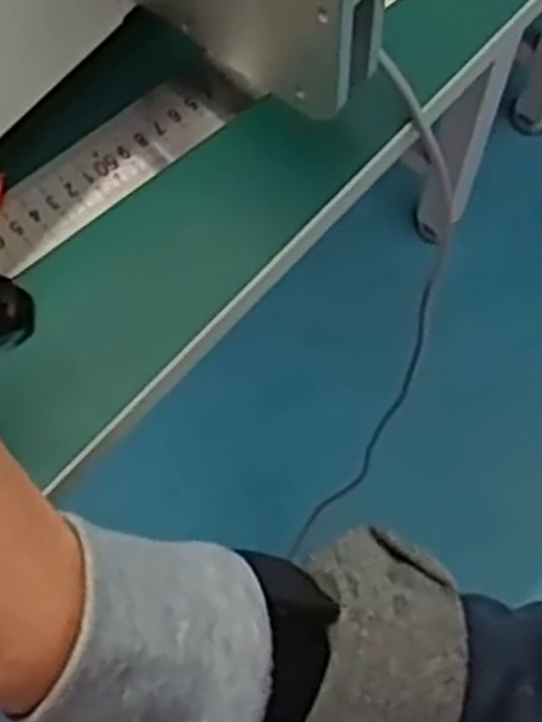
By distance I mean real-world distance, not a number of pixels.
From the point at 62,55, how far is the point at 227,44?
3.08 inches

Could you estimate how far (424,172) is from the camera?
1233 mm

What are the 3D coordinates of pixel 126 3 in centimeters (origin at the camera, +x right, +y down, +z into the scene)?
(-6.7, -16.5, 47.3)

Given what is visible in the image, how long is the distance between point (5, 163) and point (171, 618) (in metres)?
0.258

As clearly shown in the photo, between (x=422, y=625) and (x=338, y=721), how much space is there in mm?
39

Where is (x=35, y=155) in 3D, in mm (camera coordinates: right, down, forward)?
(-107, -93, 464)

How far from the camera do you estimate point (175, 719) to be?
27.4cm

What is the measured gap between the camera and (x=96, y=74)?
47.5cm

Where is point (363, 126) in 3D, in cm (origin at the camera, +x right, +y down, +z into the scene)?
(4.2, -10.7, 47.3)

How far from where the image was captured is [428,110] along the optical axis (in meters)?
0.479

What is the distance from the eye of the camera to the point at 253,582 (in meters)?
0.299

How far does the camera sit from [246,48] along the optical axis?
1.435ft

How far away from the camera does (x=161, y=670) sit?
0.268m

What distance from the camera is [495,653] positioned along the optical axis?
0.322 meters

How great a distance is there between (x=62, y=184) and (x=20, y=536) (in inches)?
9.34

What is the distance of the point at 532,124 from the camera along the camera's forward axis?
133.6 centimetres
